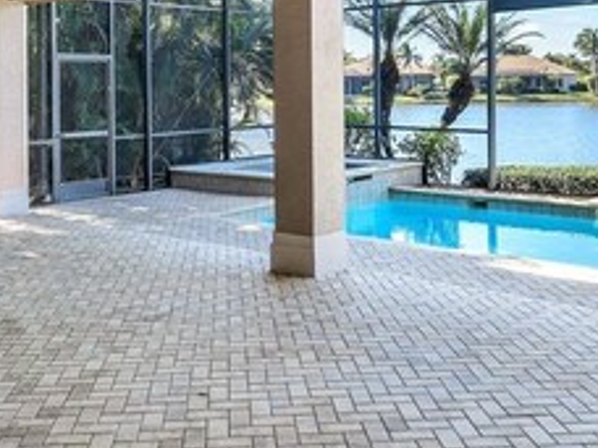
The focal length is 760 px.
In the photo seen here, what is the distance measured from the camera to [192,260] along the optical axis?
664cm

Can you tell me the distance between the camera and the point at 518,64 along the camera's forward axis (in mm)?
11528

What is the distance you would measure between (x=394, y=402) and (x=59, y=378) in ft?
5.49

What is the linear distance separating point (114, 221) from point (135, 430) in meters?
5.54

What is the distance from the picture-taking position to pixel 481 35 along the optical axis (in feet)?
36.3

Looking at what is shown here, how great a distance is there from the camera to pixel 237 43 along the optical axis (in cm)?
1218

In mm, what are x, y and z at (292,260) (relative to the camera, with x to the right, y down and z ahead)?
(-57, 256, 6049)

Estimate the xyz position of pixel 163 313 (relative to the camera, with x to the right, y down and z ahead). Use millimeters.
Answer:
(-889, 555, 5123)

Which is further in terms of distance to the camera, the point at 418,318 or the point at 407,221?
the point at 407,221

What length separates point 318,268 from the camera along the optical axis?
5.98 m

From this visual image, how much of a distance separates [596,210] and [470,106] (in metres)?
2.38

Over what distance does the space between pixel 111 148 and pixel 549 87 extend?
6.76m

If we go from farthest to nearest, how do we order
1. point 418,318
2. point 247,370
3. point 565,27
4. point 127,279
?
point 565,27
point 127,279
point 418,318
point 247,370

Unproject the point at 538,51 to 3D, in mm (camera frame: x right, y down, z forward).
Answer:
(3709, -2707, 11643)

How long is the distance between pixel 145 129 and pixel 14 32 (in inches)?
104

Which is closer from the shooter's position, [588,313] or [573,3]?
[588,313]

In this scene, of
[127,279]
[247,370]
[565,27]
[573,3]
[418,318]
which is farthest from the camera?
[565,27]

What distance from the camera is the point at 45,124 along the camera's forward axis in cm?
1006

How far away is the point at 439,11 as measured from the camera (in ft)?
36.4

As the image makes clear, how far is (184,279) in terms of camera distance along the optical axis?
6003mm

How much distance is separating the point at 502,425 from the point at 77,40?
8.52m

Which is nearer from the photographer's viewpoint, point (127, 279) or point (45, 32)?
point (127, 279)

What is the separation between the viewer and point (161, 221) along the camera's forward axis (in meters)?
8.71
